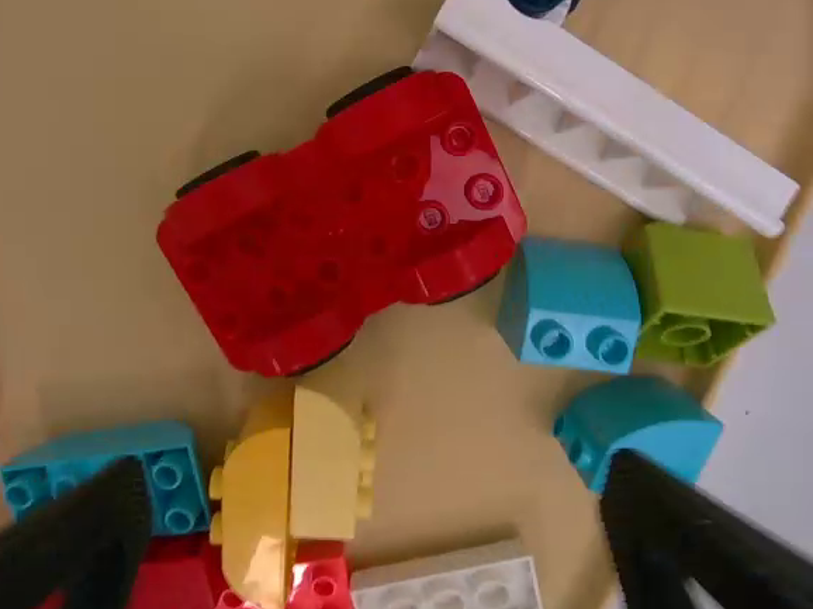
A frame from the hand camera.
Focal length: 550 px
What is the fingertip distance to the block at [570, 311]?
Answer: around 8.4 cm
